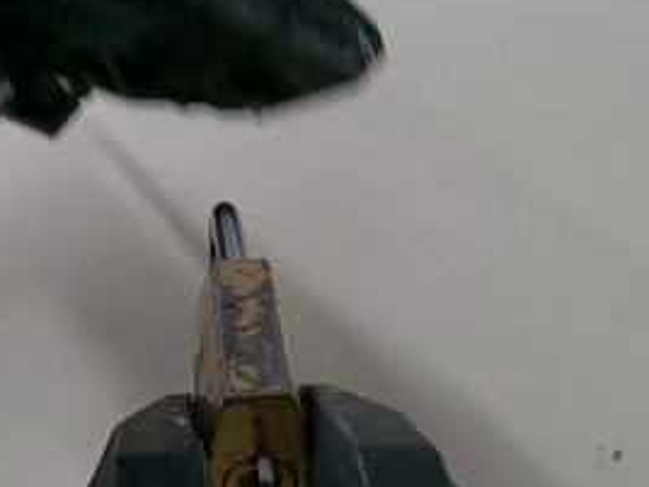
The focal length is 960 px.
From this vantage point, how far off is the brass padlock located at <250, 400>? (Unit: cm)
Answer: 9.3 cm
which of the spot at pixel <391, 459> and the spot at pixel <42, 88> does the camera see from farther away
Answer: The spot at pixel <42, 88>
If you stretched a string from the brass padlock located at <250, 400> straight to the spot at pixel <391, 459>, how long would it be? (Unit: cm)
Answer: 1.9 cm
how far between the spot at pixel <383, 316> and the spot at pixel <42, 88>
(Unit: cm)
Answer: 13.7 cm
